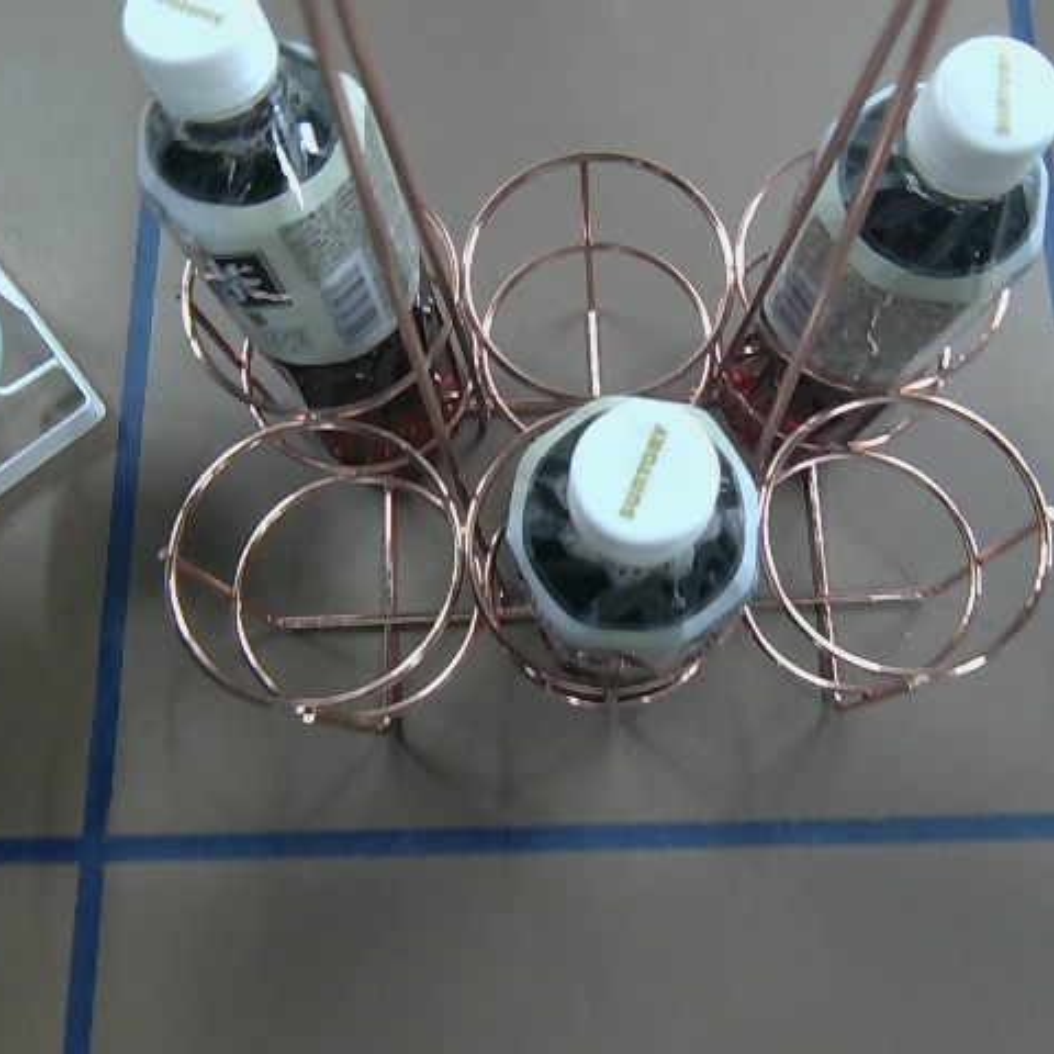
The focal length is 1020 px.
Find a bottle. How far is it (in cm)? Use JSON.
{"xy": [633, 503], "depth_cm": 20.0}
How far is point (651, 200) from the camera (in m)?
0.46
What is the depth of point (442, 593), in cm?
41.3
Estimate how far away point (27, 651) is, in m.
0.41
